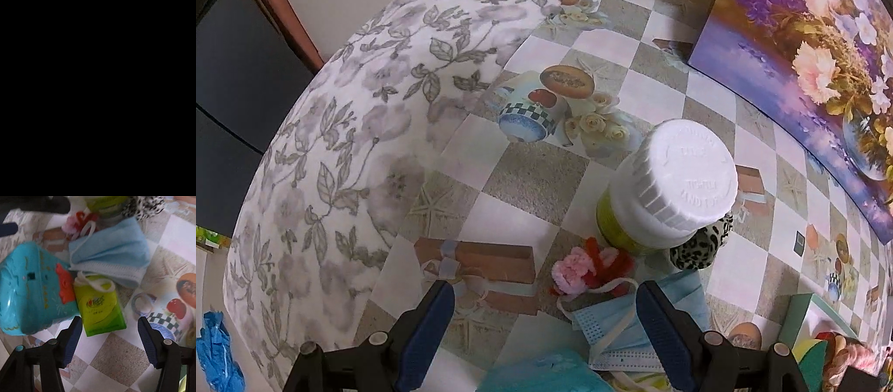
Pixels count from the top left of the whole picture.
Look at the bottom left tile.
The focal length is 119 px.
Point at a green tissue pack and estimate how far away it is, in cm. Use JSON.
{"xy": [99, 305], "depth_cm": 11.9}
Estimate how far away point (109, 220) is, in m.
0.145
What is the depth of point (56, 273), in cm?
10.6
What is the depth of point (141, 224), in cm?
14.3
